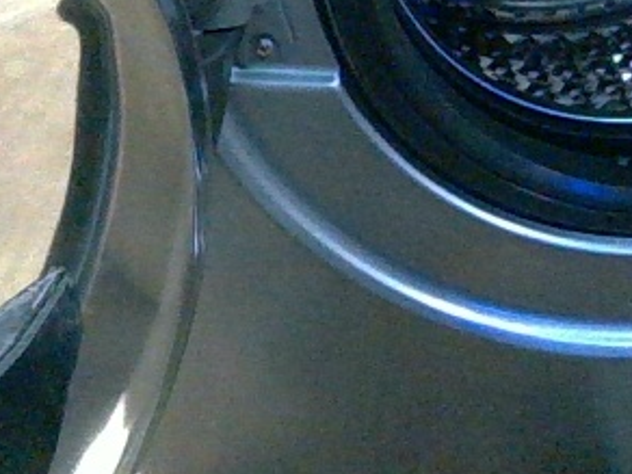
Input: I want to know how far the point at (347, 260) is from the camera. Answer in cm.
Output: 50.1 centimeters
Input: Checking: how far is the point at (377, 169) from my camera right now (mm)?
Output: 466 millimeters
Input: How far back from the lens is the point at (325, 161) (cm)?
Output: 46.2 centimeters
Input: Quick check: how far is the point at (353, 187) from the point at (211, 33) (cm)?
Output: 13.2 centimeters
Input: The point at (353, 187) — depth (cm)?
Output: 47.4 centimeters
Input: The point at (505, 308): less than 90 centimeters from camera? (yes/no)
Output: Yes
